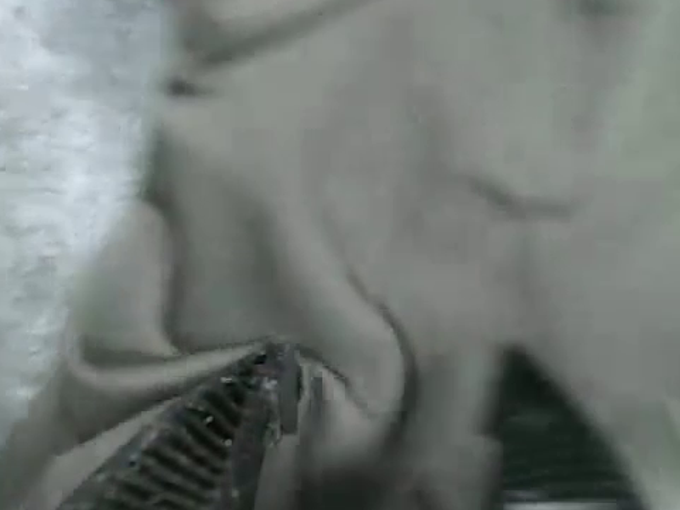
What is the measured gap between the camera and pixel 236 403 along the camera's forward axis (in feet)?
0.37

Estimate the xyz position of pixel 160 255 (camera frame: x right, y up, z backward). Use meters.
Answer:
(-0.038, 0.000, -0.135)

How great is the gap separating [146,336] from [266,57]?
0.06m

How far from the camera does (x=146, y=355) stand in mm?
136

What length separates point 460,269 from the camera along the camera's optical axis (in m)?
0.14

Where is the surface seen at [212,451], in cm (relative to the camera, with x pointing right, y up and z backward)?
(-2.0, -3.1, -10.0)

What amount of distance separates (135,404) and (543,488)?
0.282 feet

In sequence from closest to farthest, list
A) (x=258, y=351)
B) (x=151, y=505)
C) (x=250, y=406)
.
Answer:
(x=151, y=505), (x=250, y=406), (x=258, y=351)

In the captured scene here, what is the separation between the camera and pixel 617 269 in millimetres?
135

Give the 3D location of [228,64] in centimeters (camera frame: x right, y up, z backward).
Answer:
(-2.2, 3.7, -12.6)

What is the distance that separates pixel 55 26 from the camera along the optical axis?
124mm

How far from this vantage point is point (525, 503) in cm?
8.7

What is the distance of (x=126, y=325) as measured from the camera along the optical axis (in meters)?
0.14

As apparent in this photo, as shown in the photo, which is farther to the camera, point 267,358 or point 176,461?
point 267,358

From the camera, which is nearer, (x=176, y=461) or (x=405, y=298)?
(x=176, y=461)

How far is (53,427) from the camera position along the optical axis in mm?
138

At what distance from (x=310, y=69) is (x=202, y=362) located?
6.4 cm

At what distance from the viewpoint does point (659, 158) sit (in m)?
0.13

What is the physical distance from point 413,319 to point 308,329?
0.074ft

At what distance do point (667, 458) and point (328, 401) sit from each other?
78 mm

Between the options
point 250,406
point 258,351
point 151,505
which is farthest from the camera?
point 258,351
